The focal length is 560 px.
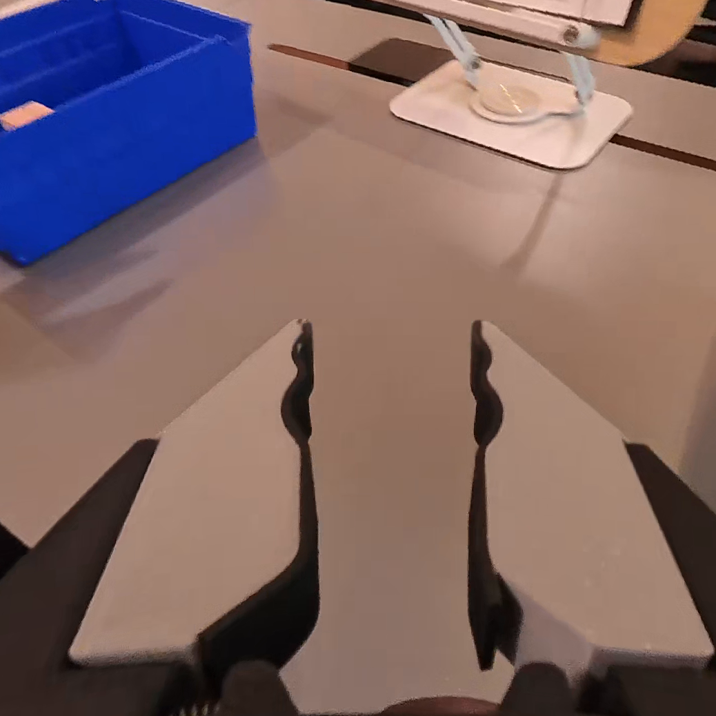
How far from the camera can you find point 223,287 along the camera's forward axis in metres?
0.45

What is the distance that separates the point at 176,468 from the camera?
0.291 feet

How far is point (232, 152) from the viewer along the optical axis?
0.58 metres

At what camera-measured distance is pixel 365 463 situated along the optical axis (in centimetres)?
33.1

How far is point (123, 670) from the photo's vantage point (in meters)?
0.06

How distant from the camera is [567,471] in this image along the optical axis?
8.4cm

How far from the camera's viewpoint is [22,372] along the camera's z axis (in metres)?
0.40

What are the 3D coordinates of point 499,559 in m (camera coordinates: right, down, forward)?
(0.019, 0.027, 0.071)

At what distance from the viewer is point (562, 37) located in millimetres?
421

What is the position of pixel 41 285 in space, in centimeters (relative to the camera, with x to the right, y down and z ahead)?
(-24.7, -5.5, 46.0)

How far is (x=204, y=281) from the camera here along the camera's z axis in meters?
0.45

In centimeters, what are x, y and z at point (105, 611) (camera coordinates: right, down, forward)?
(-3.0, 3.1, 6.7)
